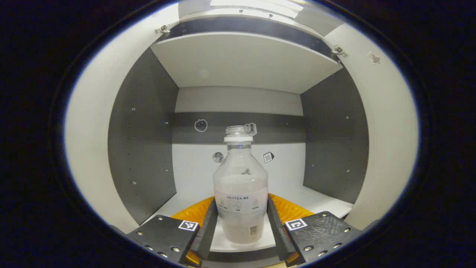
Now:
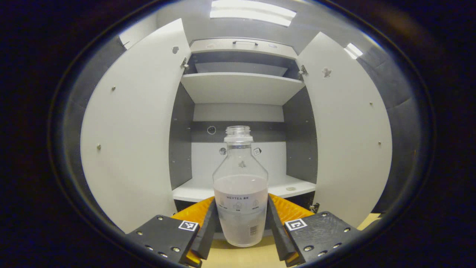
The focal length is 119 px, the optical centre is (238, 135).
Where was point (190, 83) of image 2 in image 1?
[169, 53]
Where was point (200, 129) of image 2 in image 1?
[184, 124]
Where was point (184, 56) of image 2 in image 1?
[168, 23]
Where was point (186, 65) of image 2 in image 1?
[166, 31]
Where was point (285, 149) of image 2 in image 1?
[304, 153]
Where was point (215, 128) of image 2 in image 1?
[207, 122]
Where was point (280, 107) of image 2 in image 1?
[297, 96]
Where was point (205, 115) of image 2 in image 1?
[192, 104]
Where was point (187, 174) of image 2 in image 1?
[169, 189]
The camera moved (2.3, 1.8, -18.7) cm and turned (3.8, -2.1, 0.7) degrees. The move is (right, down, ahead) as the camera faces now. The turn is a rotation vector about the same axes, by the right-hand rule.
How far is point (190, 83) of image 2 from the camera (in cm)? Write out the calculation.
In image 1: (169, 53)
Lens distortion: too large to triangulate
Estimated depth ≈ 40.0 cm
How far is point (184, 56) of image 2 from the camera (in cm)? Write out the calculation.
In image 1: (168, 23)
Lens distortion: too large to triangulate
Estimated depth ≈ 32.7 cm
